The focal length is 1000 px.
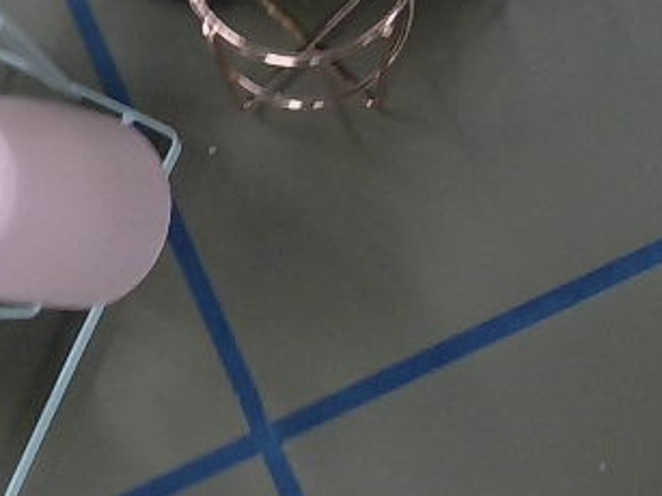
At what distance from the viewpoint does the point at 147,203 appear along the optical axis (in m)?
0.34

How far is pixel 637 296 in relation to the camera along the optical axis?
1.439 ft

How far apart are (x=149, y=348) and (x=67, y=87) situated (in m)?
0.12

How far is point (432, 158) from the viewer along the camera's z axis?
0.44 meters

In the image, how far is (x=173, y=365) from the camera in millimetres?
436

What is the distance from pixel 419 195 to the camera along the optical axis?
0.44 m

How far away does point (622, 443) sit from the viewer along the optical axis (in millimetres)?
434

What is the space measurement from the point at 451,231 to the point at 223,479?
0.14 meters

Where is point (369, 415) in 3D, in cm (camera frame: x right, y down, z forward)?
(1.6, 7.1, 43.4)

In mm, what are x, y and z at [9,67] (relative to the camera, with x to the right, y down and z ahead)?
(-148, -83, 447)

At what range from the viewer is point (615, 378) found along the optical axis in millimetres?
436

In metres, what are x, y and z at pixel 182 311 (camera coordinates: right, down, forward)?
(-0.065, 0.028, 0.438)

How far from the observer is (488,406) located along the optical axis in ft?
1.43

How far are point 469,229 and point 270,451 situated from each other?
0.418 feet

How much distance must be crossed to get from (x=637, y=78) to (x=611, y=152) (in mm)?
34

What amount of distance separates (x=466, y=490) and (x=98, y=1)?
26.9cm

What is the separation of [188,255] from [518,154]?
15.0 cm

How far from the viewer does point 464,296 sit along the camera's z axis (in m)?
0.44
